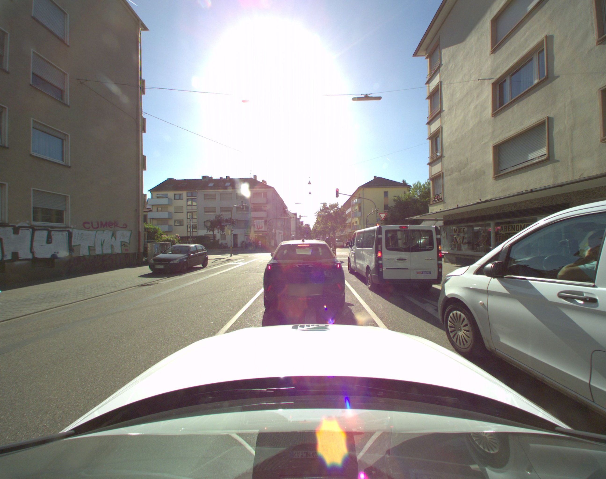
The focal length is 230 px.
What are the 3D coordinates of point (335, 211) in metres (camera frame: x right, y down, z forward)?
(6.67, -6.26, 54.17)

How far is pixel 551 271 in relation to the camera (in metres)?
1.96

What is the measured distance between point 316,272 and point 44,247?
1208 cm

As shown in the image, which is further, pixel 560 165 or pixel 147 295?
pixel 560 165

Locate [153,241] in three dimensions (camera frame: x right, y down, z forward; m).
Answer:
(-10.87, 0.19, 16.04)

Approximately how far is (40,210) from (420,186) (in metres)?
53.1

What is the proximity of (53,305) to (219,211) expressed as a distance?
144 feet

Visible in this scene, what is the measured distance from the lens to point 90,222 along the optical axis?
11301 millimetres

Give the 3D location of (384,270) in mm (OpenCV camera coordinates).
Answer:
(2127, 877, 6250)

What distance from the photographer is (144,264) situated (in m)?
14.9

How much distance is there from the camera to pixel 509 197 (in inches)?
325

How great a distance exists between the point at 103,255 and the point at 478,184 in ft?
63.8

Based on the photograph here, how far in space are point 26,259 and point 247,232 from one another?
3864 centimetres

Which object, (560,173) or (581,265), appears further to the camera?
(560,173)

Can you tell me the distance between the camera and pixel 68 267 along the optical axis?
1025cm

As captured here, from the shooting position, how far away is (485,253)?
278 cm

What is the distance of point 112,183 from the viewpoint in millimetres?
12629

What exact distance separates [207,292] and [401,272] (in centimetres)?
570

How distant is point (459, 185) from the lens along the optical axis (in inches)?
491

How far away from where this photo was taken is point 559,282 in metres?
1.88

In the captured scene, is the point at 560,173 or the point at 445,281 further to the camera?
the point at 560,173

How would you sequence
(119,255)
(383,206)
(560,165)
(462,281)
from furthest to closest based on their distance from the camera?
(383,206)
(119,255)
(560,165)
(462,281)

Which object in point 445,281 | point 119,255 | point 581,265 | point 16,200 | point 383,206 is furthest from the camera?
point 383,206
